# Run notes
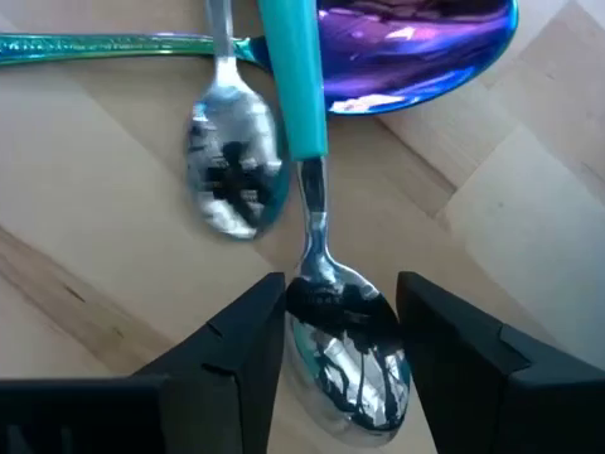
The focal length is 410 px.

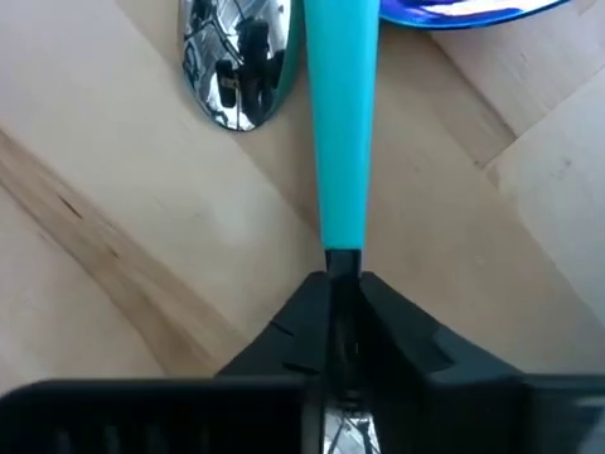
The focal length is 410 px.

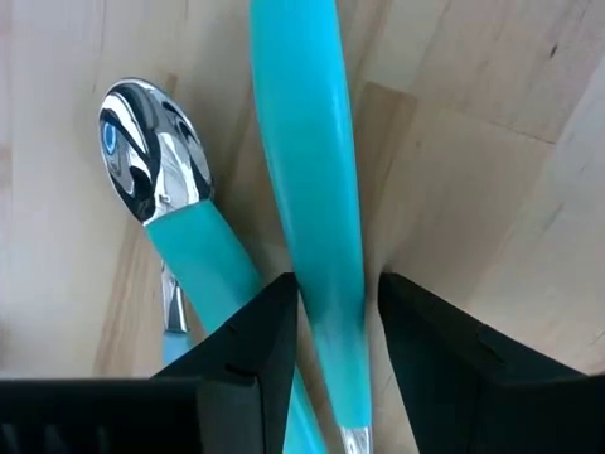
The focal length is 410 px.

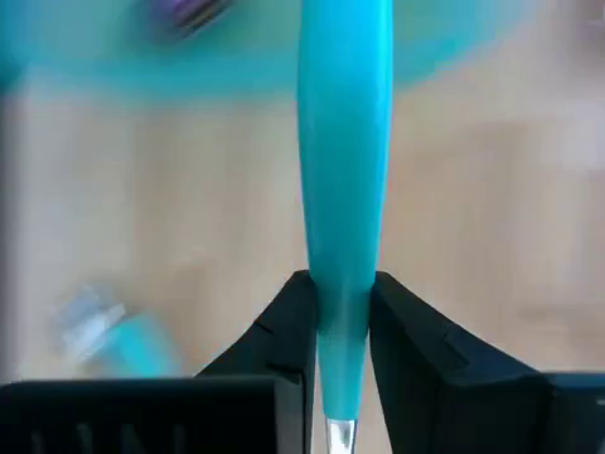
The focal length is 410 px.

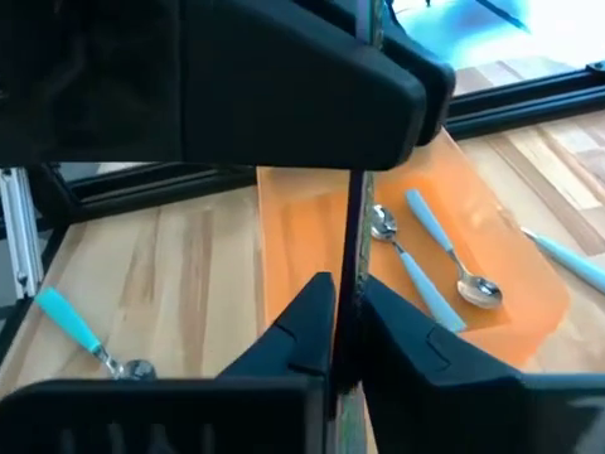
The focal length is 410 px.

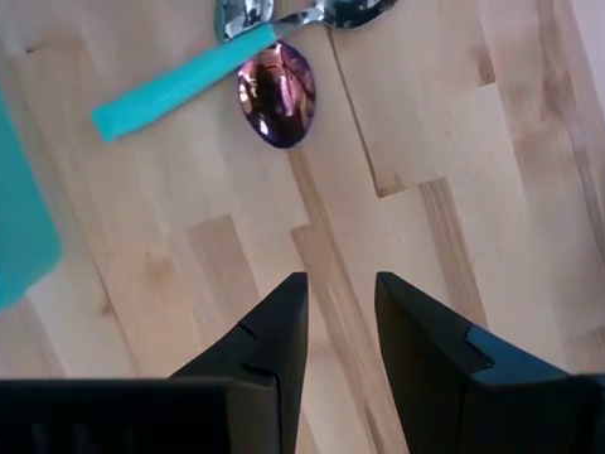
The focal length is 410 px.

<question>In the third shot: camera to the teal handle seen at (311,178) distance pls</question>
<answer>0.084 meters.</answer>
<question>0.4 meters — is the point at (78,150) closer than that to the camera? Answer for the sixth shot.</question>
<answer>Yes.</answer>
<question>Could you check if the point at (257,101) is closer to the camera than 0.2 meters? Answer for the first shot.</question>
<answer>Yes.</answer>
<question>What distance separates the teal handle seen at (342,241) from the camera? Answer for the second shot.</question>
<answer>0.089 meters.</answer>
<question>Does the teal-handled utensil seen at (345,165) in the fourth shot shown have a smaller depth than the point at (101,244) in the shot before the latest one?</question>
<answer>Yes.</answer>
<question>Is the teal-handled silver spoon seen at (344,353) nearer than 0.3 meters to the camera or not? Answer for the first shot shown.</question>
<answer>Yes.</answer>
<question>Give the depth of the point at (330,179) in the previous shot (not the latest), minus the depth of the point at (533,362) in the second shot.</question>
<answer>0.350 meters.</answer>
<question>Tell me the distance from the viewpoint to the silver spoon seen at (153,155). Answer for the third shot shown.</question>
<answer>0.092 meters.</answer>
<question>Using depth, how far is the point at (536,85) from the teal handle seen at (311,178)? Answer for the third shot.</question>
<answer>0.051 meters.</answer>
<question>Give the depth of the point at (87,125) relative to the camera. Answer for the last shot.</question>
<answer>0.239 meters.</answer>
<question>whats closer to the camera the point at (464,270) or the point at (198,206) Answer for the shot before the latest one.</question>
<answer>The point at (464,270).</answer>
